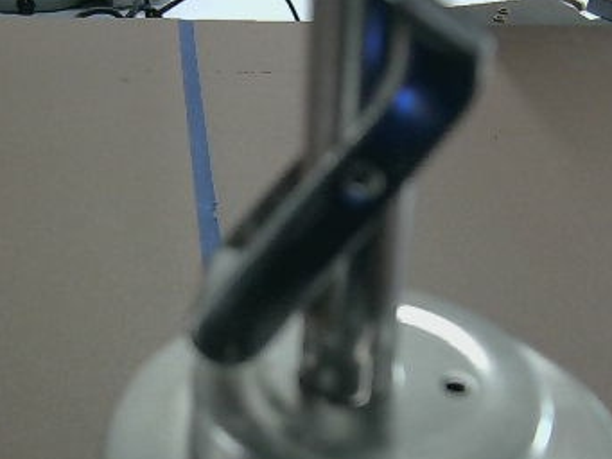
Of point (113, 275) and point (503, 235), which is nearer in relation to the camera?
point (113, 275)

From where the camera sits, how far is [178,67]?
527 millimetres

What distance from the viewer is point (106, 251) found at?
37.4 centimetres

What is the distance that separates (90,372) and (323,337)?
180 mm

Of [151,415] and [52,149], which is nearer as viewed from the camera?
[151,415]

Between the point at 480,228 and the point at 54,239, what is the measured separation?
0.682ft

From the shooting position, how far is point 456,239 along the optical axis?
0.412 metres

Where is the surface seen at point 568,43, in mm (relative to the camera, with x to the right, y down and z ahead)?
(185, -131, 616)

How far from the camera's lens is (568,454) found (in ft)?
0.580

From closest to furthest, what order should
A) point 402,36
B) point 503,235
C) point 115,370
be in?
point 402,36 < point 115,370 < point 503,235

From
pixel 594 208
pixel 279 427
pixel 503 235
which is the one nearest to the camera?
pixel 279 427

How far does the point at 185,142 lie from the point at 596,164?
232 mm

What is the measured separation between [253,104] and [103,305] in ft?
0.639

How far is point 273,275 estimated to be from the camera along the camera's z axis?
0.150 metres

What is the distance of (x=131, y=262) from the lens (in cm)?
37.1

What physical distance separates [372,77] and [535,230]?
0.307 metres

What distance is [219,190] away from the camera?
42.4 centimetres

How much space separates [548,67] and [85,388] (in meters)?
0.405

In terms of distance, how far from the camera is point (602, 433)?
18.5cm

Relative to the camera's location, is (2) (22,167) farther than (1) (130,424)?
Yes

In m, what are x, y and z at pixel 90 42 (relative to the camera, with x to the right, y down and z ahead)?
(-0.141, -0.122, 0.542)

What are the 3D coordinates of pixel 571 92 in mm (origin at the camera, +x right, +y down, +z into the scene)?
(170, -88, 555)

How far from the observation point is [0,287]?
1.140ft
